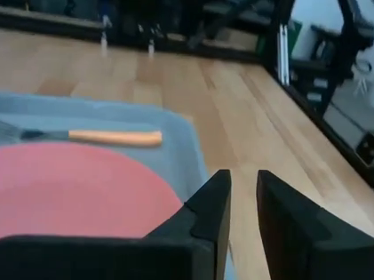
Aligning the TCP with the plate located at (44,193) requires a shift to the left.
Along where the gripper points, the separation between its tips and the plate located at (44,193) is 5.2 inches.
